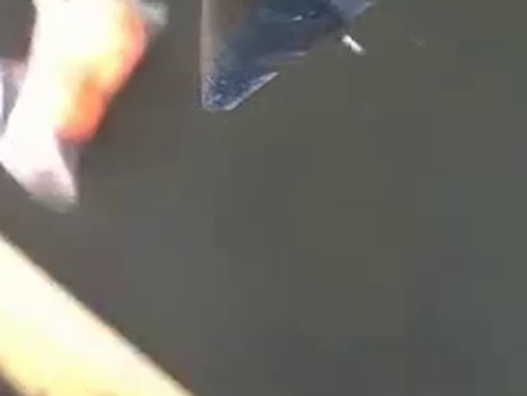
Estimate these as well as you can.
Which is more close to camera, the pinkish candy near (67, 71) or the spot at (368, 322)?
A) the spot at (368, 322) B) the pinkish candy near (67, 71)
A
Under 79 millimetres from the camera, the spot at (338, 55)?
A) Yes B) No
B
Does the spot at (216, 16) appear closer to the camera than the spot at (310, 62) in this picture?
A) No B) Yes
B
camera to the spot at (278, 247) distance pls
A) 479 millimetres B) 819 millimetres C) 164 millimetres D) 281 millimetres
C
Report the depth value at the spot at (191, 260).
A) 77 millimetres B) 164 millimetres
B
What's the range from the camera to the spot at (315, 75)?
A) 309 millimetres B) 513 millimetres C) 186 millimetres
C
